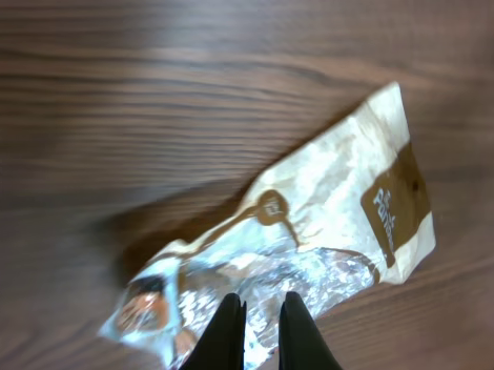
### Tell me whether the snack bag @ (326, 234) is left or right of the end effector. Tell me briefly.
Right for the snack bag @ (326, 234).

### how far forward must the claw go to be level with the snack bag @ (326, 234)
Tell me briefly.
Something like 11.2 centimeters.

